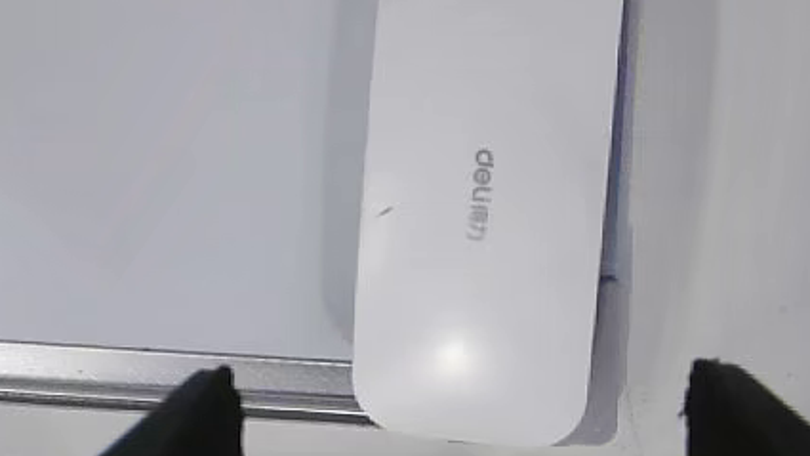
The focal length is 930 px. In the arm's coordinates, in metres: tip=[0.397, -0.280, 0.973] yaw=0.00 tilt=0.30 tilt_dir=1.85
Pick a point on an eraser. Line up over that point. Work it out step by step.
Eraser: pixel (483, 166)
Spot straight below the gripper: (487, 266)
Gap right in the picture ≈ -0.001 m
Gap up in the picture ≈ 0.025 m
Picture right, in the arm's axes = (cos(yaw), sin(yaw)) = (cos(0.00), sin(0.00)) = (1.000, 0.000)
Picture up, in the arm's axes = (-sin(yaw), cos(yaw)) = (0.000, 1.000)
Move = gap right × picture right + gap up × picture up = -0.001 × (1.000, 0.000) + 0.025 × (0.000, 1.000) = (-0.001, 0.025) m
Goal = tip + move = (0.397, -0.280) + (-0.001, 0.025) = (0.396, -0.255) m
Distance to move = √((-0.001)² + 0.025²) = 0.025 m
Lined up already (within 0.02 m)? 0.025 ≥ 0.02, so no
